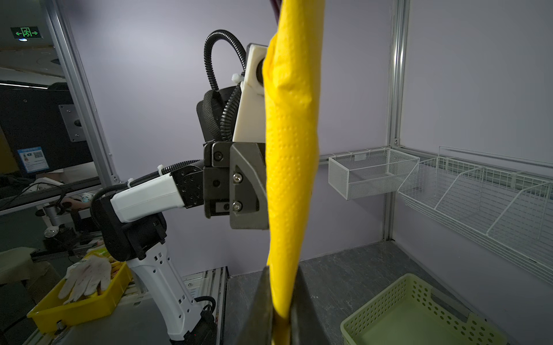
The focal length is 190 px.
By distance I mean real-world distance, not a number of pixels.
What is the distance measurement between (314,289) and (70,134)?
0.95m

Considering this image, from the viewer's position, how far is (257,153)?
0.483 feet

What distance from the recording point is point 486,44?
476 mm

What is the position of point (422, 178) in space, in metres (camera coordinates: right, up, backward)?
(0.497, -0.042, -0.672)

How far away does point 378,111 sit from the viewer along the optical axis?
760mm

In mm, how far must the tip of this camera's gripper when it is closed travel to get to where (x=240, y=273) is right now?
819

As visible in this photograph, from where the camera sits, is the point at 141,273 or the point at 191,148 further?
the point at 191,148

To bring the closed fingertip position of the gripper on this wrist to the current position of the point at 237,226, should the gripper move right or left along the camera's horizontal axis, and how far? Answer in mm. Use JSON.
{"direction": "left", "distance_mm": 32}

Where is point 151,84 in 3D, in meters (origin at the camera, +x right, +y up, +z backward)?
(-0.392, 0.233, -0.593)

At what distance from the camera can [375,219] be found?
87.7 cm

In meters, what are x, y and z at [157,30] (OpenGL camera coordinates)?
(-0.356, 0.371, -0.565)

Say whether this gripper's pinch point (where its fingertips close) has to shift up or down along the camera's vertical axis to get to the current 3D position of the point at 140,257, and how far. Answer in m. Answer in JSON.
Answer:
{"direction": "down", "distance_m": 0.114}

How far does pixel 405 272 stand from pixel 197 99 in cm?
90.7

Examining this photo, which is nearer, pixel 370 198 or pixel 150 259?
pixel 150 259

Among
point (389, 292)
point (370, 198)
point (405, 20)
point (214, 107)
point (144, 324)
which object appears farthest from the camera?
point (370, 198)

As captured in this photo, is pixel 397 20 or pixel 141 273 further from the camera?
pixel 397 20

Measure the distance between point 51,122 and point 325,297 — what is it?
3.319 feet

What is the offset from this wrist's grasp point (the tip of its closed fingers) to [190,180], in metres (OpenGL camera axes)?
(-0.124, 0.031, -0.177)

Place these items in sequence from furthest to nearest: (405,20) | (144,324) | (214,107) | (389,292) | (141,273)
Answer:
(405,20)
(144,324)
(389,292)
(141,273)
(214,107)

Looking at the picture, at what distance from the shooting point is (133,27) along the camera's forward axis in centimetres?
55.4

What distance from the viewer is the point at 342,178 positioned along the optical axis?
64.7 centimetres

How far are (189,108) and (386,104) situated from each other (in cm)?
72.5

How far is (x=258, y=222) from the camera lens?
151 millimetres

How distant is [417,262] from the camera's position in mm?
742

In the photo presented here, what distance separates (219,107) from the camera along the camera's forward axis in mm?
234

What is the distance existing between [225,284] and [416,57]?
1016 mm

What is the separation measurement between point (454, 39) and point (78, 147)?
121.6 centimetres
